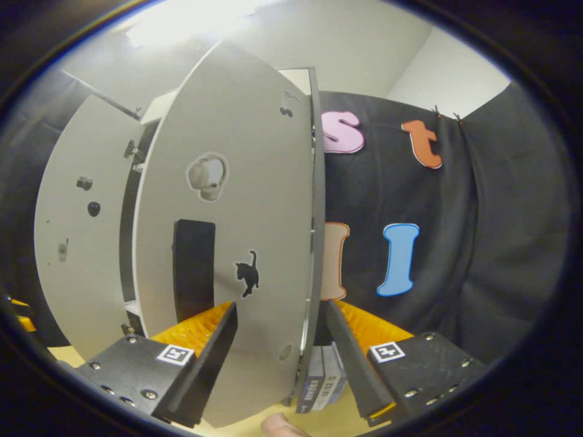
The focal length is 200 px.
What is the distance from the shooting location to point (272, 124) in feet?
0.853

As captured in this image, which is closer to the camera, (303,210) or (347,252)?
(303,210)

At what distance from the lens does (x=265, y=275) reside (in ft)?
0.761

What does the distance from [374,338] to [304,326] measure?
271 millimetres

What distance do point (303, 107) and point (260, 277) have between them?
36.5 centimetres

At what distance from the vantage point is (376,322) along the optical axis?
0.322 feet

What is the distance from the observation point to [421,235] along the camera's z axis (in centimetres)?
63.8

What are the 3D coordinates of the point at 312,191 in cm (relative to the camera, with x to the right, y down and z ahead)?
(3.7, -5.4, 33.5)

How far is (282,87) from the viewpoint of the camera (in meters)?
0.287

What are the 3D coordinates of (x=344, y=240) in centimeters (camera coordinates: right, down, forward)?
(18.7, 8.8, 66.7)

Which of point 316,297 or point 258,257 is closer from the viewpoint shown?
point 258,257

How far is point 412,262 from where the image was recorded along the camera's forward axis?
0.639m

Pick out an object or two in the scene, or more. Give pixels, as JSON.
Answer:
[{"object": "dark handle", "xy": [193, 269]}, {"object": "pale sticker", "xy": [208, 175]}, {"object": "black cat sticker", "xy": [248, 274]}]

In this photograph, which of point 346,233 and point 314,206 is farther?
point 346,233

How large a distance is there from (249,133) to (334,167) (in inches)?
20.42

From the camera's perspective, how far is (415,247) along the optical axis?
2.098ft

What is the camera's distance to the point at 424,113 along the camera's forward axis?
673 millimetres

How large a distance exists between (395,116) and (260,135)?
0.792 m
